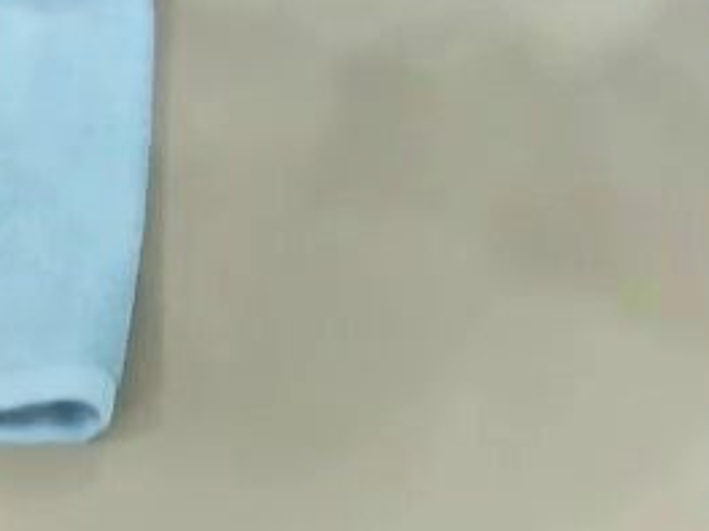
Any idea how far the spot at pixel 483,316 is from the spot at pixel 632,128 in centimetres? about 15.5 centimetres
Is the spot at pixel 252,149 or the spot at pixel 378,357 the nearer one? the spot at pixel 378,357
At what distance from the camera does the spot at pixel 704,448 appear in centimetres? about 40.8 centimetres
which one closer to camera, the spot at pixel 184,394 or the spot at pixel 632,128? the spot at pixel 184,394
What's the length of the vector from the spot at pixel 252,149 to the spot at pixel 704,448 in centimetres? about 26.3 centimetres
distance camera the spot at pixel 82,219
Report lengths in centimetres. about 46.4 centimetres
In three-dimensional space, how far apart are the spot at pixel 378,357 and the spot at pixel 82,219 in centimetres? about 16.0 centimetres
